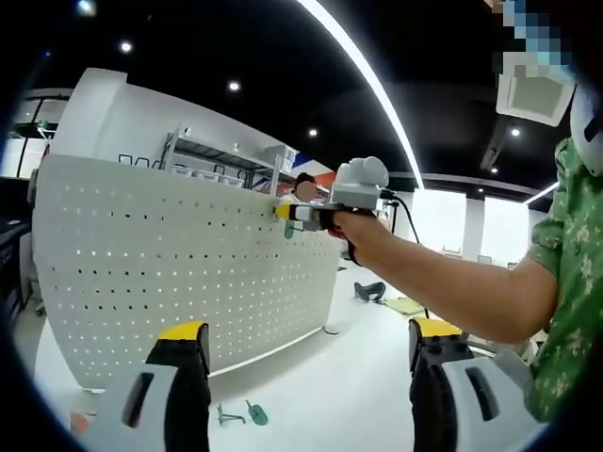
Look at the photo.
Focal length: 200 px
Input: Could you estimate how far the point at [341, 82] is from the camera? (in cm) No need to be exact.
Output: Estimated at 204 cm.
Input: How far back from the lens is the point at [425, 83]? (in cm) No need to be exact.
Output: 160 cm, roughly.
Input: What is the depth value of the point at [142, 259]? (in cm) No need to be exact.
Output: That's 20 cm.
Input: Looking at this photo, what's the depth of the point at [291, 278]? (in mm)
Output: 448 mm.
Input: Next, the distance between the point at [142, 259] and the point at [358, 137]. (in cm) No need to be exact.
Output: ~399 cm
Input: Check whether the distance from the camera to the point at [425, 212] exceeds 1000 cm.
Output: No
